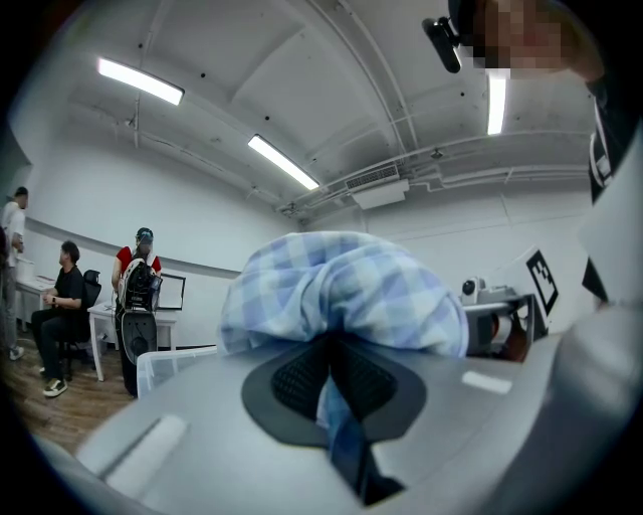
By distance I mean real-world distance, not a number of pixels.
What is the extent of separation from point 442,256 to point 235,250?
3595mm

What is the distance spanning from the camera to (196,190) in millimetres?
1979

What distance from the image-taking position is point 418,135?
178.8cm

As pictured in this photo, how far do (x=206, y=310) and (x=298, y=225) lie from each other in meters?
2.841

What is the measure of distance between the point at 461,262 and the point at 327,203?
3063mm

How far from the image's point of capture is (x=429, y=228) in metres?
2.295

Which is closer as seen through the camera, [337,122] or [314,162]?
[337,122]

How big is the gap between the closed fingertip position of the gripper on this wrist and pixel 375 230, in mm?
2990

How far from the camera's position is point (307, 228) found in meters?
3.922

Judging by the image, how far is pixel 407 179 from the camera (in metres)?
2.021

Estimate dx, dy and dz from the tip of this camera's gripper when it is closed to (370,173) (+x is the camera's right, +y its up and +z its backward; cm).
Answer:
(70.4, 135.3, -200.9)

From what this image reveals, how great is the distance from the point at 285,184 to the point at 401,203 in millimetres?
2368

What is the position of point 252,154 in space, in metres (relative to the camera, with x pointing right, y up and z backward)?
(-1.204, 1.739, -2.129)

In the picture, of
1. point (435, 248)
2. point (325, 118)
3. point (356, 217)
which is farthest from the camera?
point (356, 217)

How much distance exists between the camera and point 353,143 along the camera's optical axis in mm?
2047

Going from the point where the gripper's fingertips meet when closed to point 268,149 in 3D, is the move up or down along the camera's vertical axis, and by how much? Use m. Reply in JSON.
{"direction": "up", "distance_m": 1.376}

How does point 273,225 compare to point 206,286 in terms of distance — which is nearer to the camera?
point 206,286

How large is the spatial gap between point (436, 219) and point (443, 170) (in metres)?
0.891

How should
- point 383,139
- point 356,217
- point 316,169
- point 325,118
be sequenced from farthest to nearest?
1. point 356,217
2. point 316,169
3. point 383,139
4. point 325,118

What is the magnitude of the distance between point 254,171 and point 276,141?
855 millimetres

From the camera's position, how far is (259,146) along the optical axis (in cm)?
150.6

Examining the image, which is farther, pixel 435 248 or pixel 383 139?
pixel 435 248

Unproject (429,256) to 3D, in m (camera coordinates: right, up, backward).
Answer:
(1.751, 0.007, -2.228)

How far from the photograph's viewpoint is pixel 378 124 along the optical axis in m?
1.650

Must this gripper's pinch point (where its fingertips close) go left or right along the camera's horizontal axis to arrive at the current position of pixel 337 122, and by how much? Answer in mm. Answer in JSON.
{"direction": "right", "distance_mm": 173}

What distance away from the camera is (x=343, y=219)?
3.349 metres

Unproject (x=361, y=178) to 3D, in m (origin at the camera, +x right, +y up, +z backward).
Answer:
(0.590, 1.259, -2.222)
